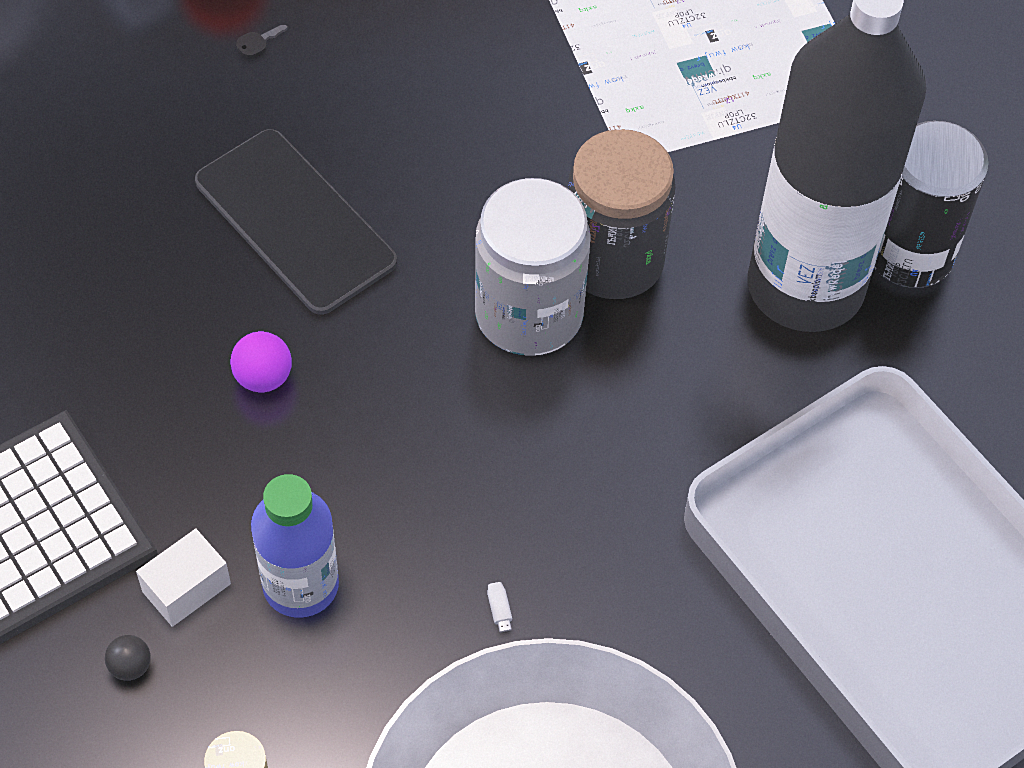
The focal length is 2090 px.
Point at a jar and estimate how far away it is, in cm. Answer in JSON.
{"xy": [624, 210], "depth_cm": 143.9}
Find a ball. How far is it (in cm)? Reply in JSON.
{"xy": [261, 362], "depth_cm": 145.5}
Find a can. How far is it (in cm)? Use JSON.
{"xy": [932, 205], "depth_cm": 145.4}
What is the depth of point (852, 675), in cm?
138.2
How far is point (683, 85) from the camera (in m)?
1.640
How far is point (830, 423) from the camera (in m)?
1.481
